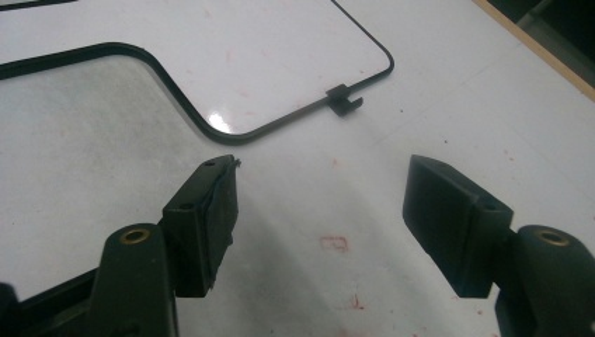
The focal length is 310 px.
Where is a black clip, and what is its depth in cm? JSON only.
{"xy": [344, 98], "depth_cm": 19.0}
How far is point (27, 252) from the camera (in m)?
0.106
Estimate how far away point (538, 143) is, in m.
0.244
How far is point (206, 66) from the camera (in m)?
0.170
